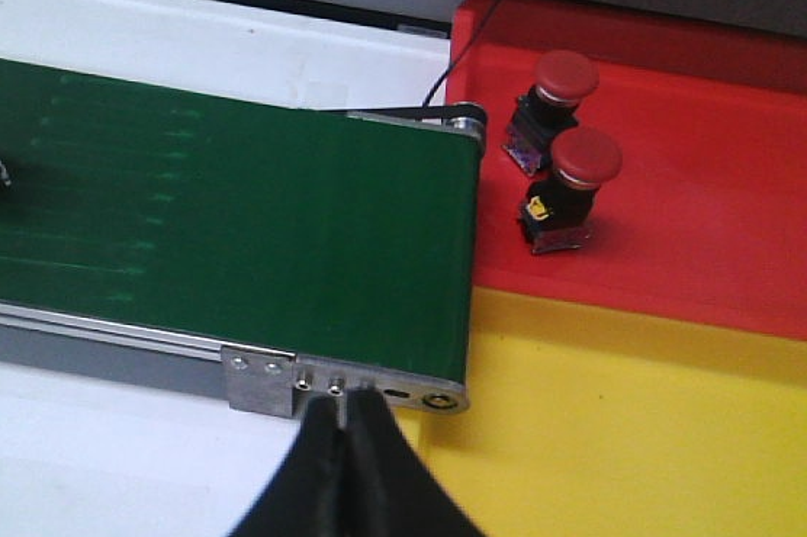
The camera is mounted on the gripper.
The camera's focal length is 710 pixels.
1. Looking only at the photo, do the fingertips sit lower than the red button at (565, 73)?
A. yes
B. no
A. yes
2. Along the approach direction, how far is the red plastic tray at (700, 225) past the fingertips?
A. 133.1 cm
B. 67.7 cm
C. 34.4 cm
C. 34.4 cm
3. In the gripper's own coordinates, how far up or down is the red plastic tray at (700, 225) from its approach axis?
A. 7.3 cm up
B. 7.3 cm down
B. 7.3 cm down
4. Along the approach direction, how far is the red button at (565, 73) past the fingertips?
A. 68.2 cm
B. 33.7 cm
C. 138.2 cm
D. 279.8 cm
B. 33.7 cm
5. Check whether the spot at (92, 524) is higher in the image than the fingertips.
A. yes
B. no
B. no
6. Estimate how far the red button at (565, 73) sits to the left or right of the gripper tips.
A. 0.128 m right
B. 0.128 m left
A. 0.128 m right
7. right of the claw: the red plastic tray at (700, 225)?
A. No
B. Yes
B. Yes
